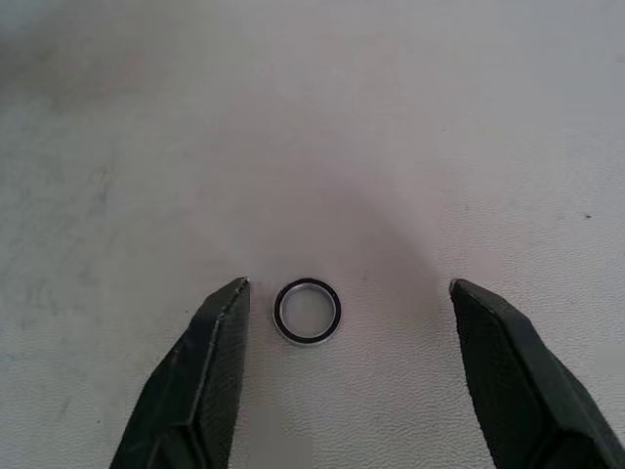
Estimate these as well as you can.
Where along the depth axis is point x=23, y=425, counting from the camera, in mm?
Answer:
97 mm
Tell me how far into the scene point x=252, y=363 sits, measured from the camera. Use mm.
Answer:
101 mm
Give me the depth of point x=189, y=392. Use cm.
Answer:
6.6 cm
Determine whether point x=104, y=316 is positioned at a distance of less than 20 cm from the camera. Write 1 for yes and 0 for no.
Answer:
1
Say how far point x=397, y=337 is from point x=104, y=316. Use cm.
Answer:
8.2 cm
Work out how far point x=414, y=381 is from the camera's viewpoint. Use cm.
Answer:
9.9 cm
